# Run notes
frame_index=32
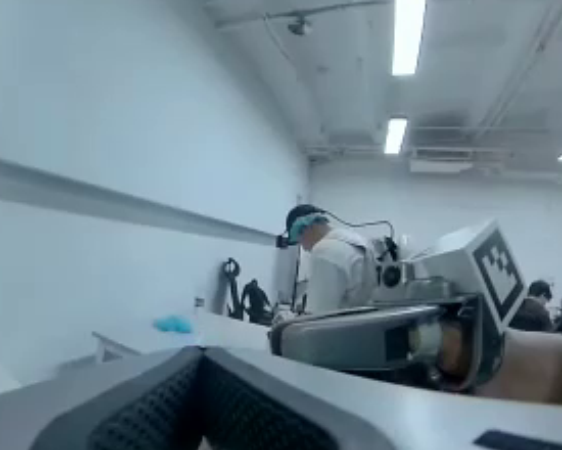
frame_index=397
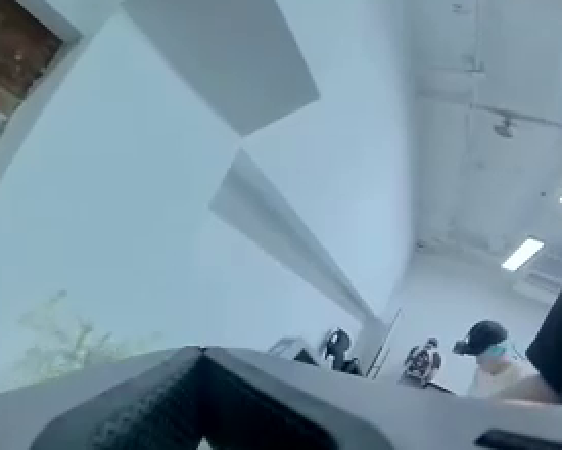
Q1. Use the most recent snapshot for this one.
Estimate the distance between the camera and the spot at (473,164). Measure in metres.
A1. 3.0 m

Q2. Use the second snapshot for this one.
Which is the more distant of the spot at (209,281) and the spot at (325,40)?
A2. the spot at (209,281)

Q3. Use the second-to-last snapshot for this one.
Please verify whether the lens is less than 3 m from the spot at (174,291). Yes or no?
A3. yes

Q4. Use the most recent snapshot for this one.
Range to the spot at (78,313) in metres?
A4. 0.5 m

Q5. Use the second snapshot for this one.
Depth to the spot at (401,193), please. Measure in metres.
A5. 2.9 m

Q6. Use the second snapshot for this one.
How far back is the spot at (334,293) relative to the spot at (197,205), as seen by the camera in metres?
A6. 1.8 m

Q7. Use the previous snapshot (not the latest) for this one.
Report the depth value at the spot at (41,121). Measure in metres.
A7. 1.0 m

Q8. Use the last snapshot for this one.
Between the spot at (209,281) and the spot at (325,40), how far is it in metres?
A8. 0.8 m

